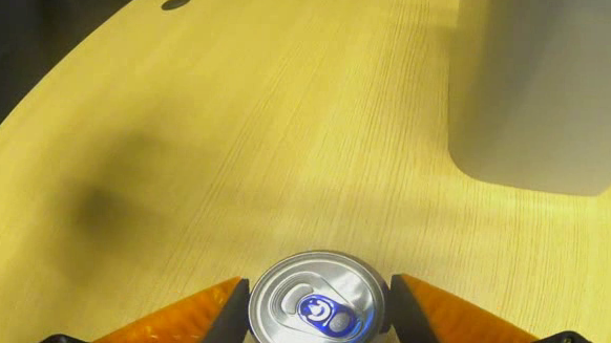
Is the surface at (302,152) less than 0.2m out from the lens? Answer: no
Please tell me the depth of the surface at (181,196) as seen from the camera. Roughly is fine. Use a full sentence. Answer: The distance from the camera to the surface at (181,196) is 0.27m.
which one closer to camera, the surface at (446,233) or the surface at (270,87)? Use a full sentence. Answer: Between the surface at (446,233) and the surface at (270,87), the lens is nearest to the surface at (446,233).
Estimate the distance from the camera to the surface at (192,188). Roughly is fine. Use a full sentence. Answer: In camera coordinates, the surface at (192,188) has a depth of 0.27m.
